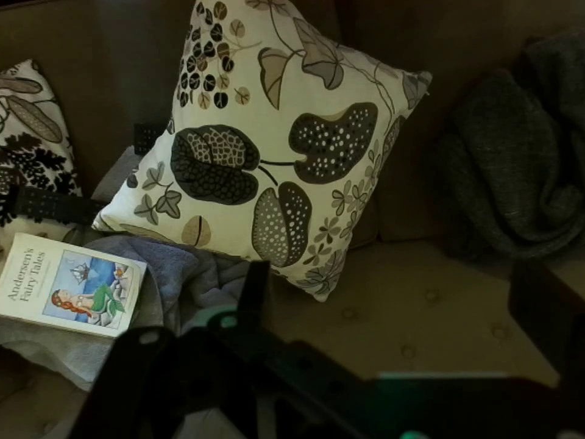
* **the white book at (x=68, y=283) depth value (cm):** 72
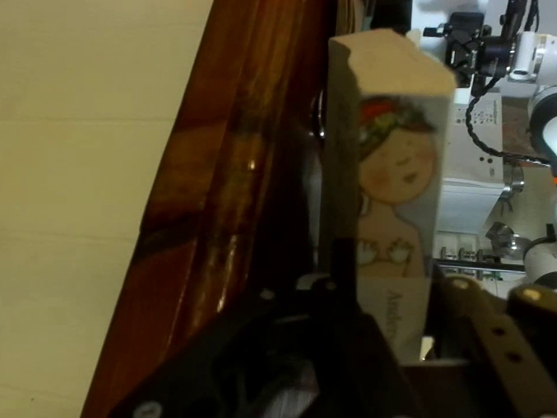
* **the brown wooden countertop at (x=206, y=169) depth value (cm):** 17
